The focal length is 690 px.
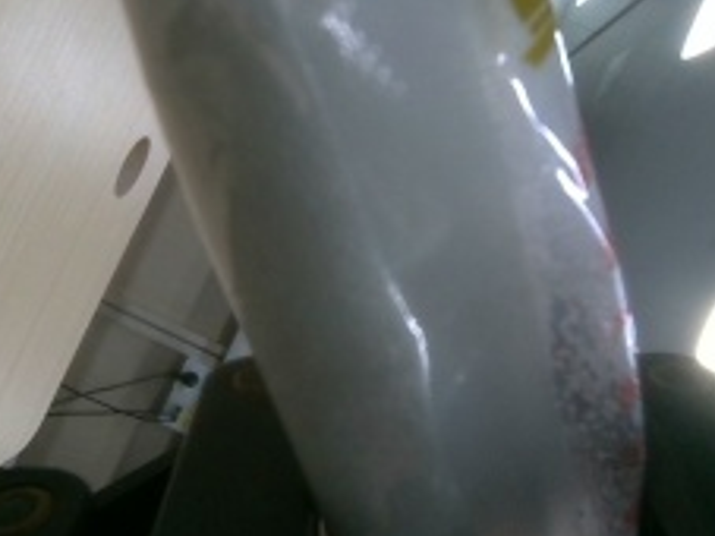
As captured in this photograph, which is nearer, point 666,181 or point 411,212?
point 411,212

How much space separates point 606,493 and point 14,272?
0.411 meters

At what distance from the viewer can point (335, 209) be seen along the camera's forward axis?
0.200 ft

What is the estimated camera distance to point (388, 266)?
0.063m

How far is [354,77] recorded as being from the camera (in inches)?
2.34

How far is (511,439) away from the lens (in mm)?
67

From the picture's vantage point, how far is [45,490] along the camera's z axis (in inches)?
2.57

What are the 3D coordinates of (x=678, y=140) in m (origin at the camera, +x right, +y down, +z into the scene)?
(1.571, -0.625, 3.290)

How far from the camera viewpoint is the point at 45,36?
305 millimetres

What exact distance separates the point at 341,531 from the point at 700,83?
372.2cm

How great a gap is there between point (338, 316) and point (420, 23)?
0.028m

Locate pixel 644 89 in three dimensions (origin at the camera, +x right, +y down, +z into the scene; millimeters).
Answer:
(1486, -924, 3475)

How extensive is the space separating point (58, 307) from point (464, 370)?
20.33 inches

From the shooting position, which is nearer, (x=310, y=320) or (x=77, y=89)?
(x=310, y=320)

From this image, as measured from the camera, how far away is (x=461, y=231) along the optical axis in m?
0.065

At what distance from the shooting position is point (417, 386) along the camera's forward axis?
0.213 feet

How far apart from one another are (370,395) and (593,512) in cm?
2.5

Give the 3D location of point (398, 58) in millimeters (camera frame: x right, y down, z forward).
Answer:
(4, -19, 61)

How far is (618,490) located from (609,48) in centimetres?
403.5

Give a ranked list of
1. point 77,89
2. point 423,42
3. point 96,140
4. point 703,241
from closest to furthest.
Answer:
point 423,42 < point 77,89 < point 96,140 < point 703,241

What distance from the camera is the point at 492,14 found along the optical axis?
63 millimetres

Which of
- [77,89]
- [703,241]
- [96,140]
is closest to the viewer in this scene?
[77,89]
